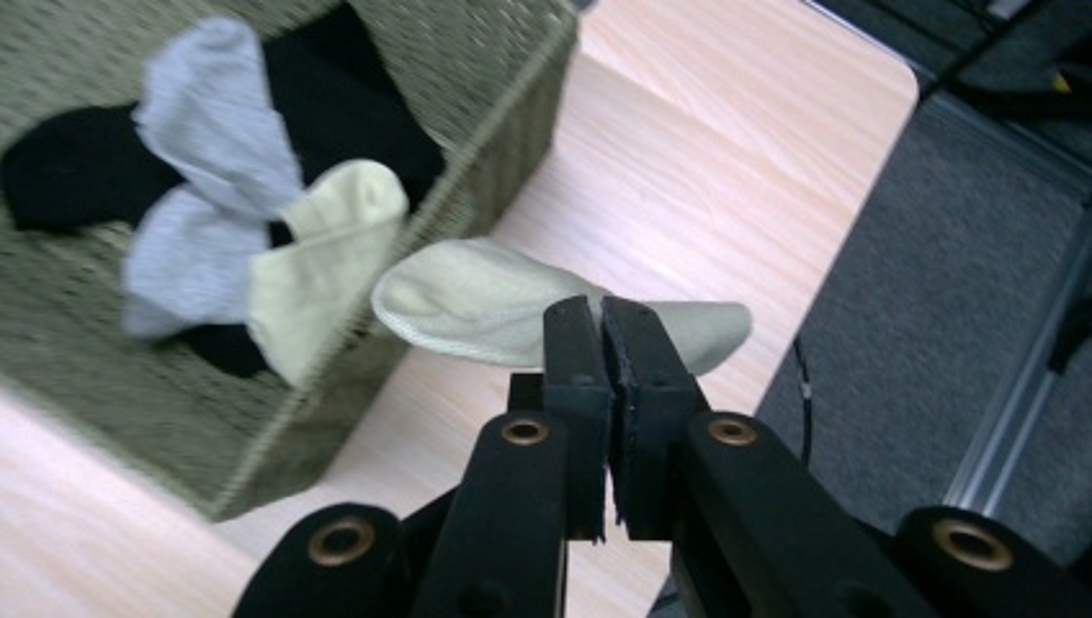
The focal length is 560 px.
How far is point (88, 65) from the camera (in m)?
0.35
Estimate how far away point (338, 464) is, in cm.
32.3
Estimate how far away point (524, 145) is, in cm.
29.6
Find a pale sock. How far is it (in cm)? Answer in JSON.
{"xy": [312, 276], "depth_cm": 29.3}
